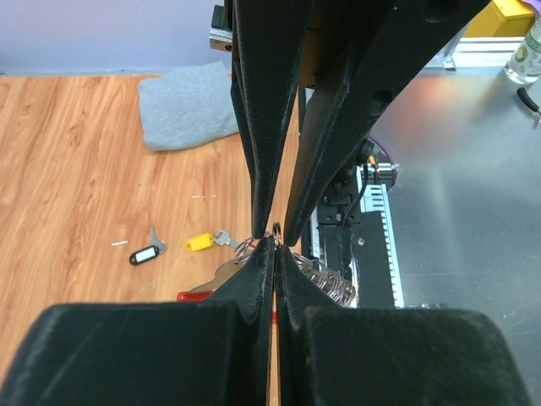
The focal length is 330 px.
Along the optical axis, point 490,30 is offset behind point 9,240 by 41.6 cm.
Comparing point 346,82 and point 149,21, the more distant object is point 149,21.
Point 132,323 and point 15,48 are 93.7 cm apart.
